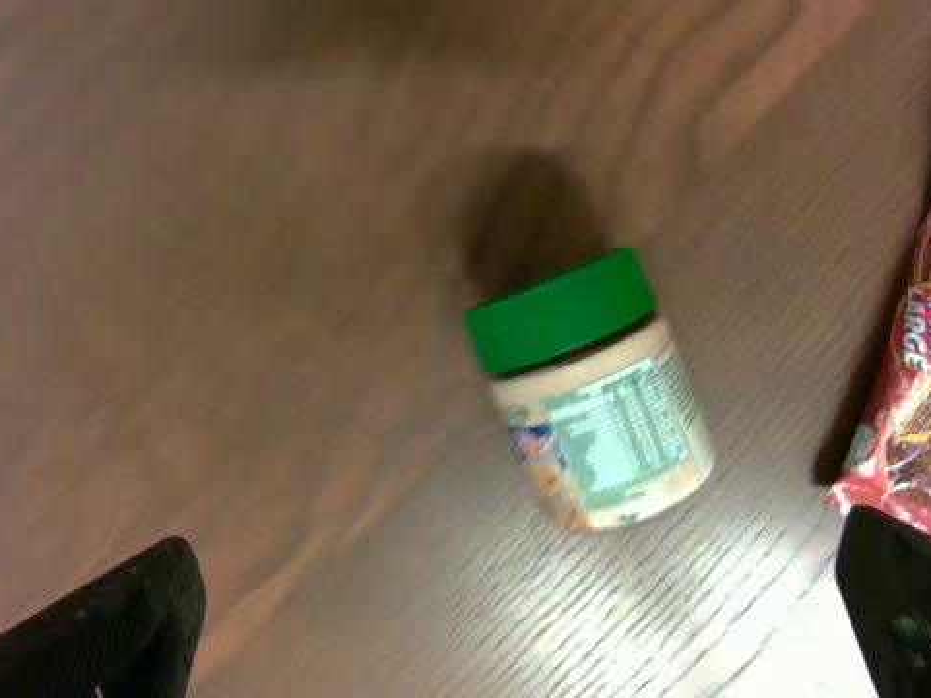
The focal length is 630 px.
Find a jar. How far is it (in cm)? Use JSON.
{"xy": [575, 349], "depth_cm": 19.5}
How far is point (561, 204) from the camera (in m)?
0.255
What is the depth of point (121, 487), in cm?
28.3
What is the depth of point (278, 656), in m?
0.290
